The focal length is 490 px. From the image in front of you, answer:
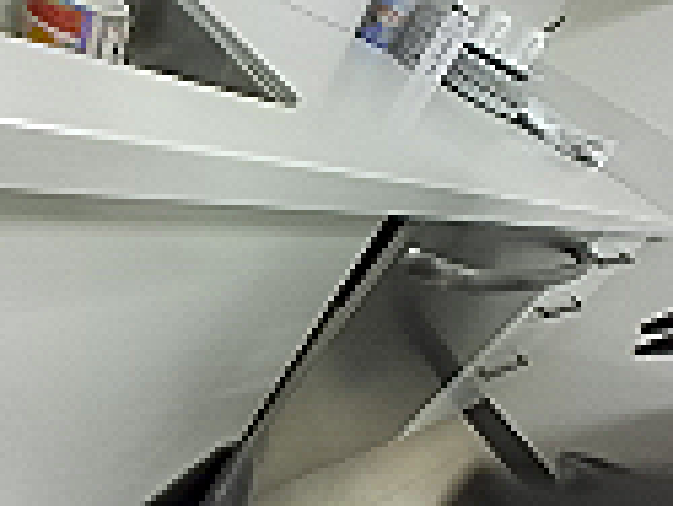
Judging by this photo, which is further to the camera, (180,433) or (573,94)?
(573,94)

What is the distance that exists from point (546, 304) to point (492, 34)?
2.158ft

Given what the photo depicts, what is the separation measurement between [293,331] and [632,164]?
1.243m

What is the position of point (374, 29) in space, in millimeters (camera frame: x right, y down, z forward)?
(86, -512, 1123)

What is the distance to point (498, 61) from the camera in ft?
3.871

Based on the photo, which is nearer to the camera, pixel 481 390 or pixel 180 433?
pixel 180 433

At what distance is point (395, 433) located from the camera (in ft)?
4.327

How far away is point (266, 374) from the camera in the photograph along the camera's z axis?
0.629m

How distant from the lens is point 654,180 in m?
1.366

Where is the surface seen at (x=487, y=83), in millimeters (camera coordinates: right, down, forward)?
(349, -394, 1146)

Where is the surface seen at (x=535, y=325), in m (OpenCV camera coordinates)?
(0.524, 0.192, 1.306)

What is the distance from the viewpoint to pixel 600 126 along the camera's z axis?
144.3cm

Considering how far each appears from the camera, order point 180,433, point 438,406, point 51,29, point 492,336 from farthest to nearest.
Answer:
point 438,406 → point 492,336 → point 180,433 → point 51,29

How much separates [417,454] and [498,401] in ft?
1.318

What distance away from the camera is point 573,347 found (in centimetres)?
150.5

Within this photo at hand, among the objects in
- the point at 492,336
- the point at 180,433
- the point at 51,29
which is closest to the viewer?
the point at 51,29

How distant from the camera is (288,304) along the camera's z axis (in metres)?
0.539

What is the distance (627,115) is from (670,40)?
0.695 ft

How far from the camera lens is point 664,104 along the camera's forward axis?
4.441ft

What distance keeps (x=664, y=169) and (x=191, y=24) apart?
129.5 centimetres

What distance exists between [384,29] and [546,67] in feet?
2.215

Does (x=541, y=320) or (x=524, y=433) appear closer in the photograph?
(x=541, y=320)

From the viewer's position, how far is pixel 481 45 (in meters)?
1.175
